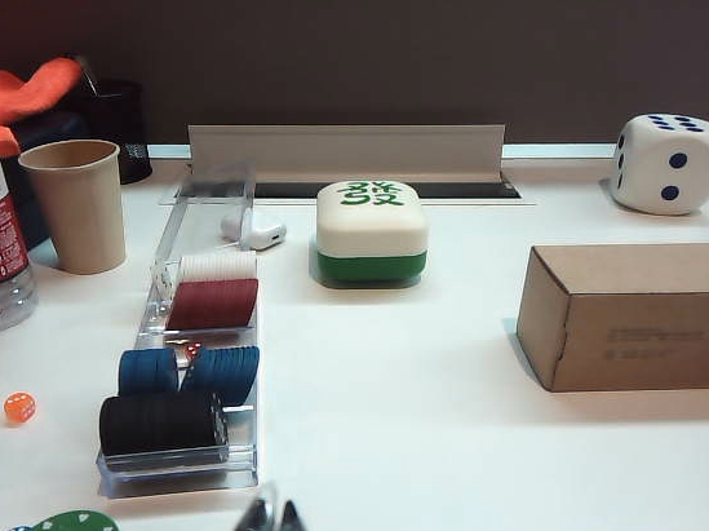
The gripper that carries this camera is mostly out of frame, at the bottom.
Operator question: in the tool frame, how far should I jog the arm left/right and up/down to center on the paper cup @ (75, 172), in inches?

Left: 7.1 inches; down: 2.2 inches.

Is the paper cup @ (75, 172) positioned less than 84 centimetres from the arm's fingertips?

Yes.

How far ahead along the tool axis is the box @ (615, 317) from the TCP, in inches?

8.5 inches.

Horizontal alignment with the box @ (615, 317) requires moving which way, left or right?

Right.

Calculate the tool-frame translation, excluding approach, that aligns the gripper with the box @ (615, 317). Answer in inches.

Right: 6.6 inches; down: 3.7 inches.

